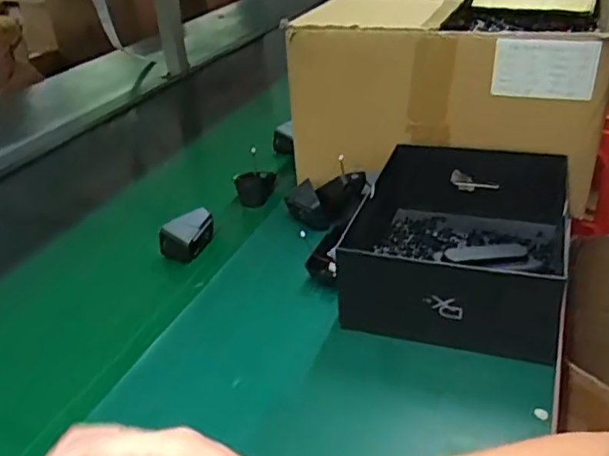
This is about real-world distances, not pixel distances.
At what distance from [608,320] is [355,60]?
2.211ft

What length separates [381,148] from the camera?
84.8cm

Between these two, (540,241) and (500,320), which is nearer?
(500,320)

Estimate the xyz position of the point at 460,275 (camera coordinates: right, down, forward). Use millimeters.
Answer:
(126, 39, 486)

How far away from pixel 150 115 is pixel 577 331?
3.469ft

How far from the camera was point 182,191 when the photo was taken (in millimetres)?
1575

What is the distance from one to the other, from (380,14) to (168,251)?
51.7 centimetres

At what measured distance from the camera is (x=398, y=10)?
90.4cm

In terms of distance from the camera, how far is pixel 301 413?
1.625 feet

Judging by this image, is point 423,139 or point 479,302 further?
point 423,139

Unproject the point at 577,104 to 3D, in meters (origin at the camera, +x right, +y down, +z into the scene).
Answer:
(0.289, -0.132, 0.638)

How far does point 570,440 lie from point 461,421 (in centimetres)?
13.6

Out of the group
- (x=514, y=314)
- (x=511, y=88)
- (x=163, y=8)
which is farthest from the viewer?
(x=163, y=8)

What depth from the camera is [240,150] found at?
157.5 cm

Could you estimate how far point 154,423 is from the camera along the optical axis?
0.495m

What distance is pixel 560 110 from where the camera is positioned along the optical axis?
0.660 m

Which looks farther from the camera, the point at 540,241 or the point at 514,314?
the point at 540,241

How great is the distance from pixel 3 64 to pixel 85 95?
0.586m

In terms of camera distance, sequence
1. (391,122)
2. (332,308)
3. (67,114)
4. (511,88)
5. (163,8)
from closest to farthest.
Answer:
(332,308) < (511,88) < (391,122) < (163,8) < (67,114)

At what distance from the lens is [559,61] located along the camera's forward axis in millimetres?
612

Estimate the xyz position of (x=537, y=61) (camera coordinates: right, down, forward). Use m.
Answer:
(0.241, -0.173, 0.620)

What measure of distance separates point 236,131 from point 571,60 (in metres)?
1.058

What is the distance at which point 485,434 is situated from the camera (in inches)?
18.34
